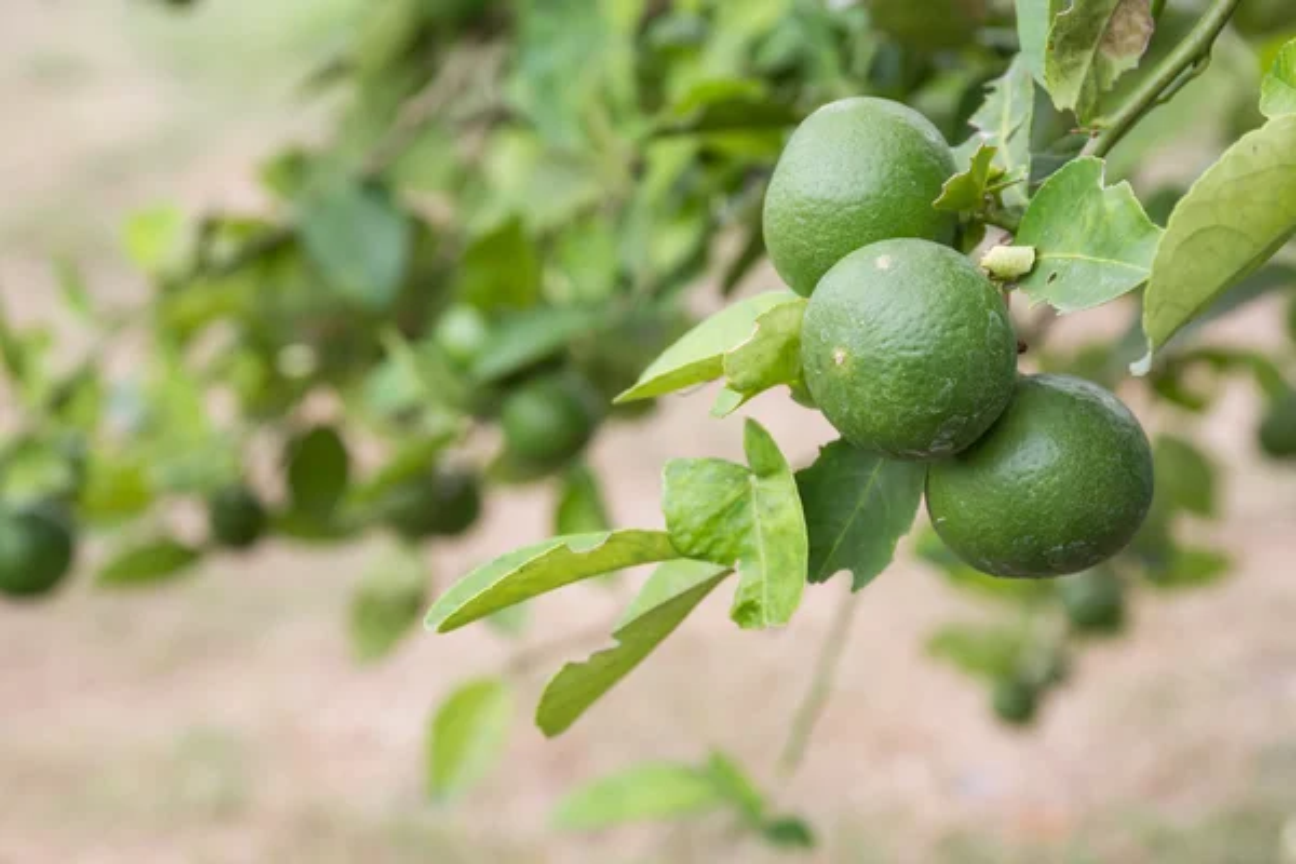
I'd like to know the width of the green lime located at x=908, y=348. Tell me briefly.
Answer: I'd say 1.8 in.
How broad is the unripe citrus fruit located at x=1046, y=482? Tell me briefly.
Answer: 1.9 in or so.
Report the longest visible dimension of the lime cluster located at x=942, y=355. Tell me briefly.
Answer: Around 4.4 in long.
